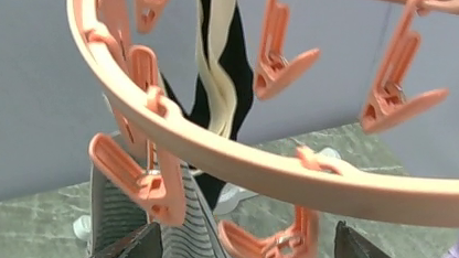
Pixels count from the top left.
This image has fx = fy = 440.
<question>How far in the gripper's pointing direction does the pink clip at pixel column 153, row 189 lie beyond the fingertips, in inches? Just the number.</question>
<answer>1.3</answer>
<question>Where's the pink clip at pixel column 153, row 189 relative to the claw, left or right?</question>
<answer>left</answer>
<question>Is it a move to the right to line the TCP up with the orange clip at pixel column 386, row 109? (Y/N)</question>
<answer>Y</answer>
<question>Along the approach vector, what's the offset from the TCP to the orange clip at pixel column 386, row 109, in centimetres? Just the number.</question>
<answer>7.0</answer>
